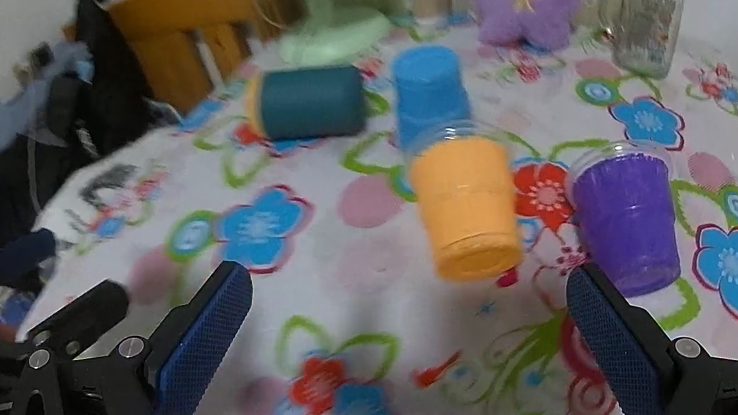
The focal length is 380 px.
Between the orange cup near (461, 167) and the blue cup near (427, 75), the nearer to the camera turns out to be the orange cup.
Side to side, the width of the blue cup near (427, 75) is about 0.051 m.
